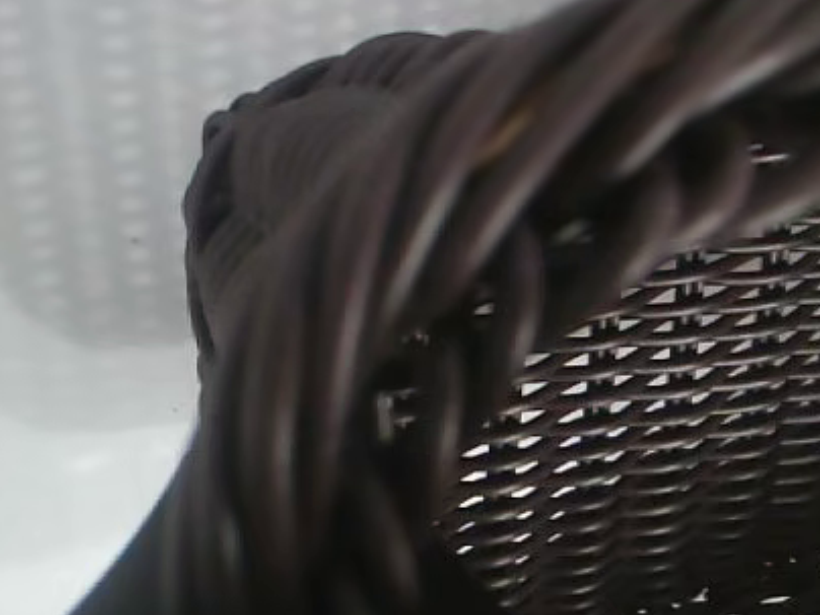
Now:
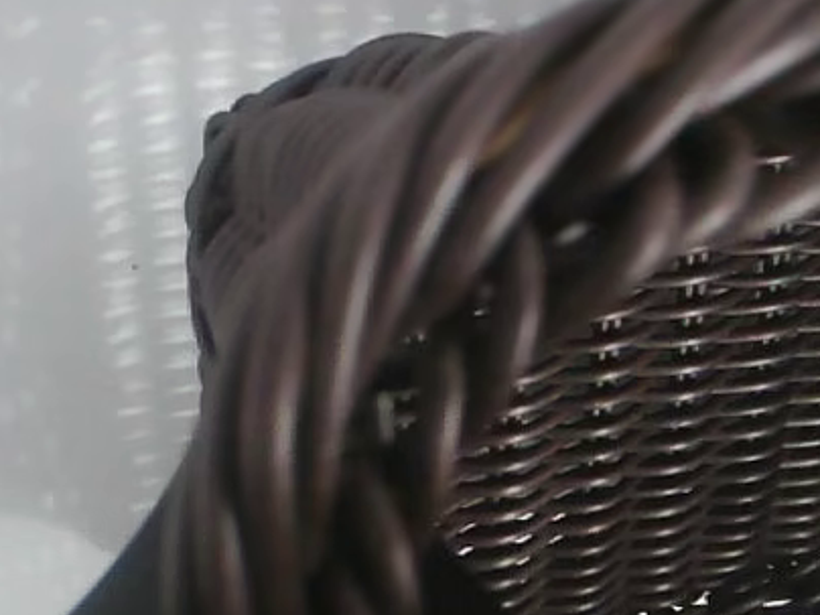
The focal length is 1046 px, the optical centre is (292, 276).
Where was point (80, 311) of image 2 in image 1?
[77, 289]
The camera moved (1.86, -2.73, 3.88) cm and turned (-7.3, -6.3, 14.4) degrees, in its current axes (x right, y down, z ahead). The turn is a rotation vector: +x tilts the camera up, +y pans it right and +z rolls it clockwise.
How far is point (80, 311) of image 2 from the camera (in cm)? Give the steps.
Same point in image 1: (77, 289)
Lens distortion: small
Corrected for the turn = (77, 289) rotated by (7.3, 6.3, -14.4) degrees = (186, 196)
Shift in y = 196 - 311 = -115 px
Pixels from centre = 196 - 276 = -80 px
Depth = (focal length * move down - pixels from centre * move ahead) / shift = (1046 * (-2.73) - (-80) * 3.88) / (-115) = (-2855.58 - (-310.4)) / (-115) = -2545.18 / (-115) = 22.1 cm
